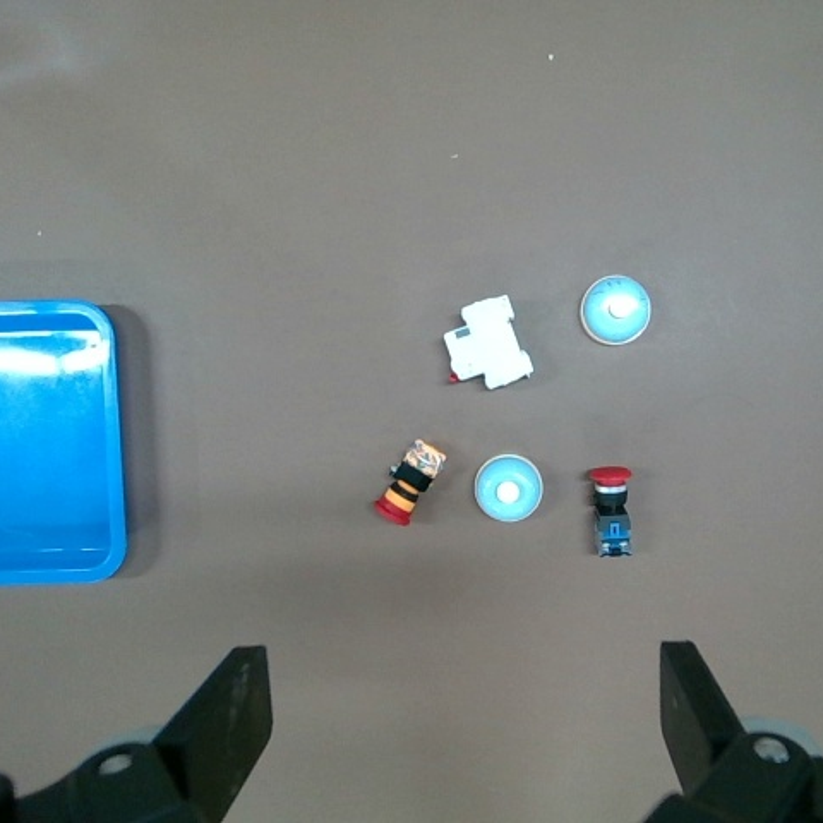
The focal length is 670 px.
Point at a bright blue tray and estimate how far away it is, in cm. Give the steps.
Pixel: (36, 398)
Endpoints: (41, 302), (41, 582)
Size in the image = 582 − 302 = 280 px
Real size ≈ 26.0 cm
Depth = focal length × real size ÷ size in the image = 670 × 26.0 ÷ 280 = 62.2 cm
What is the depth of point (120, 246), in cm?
62.8
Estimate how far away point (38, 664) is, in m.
0.651
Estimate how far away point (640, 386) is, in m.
0.628
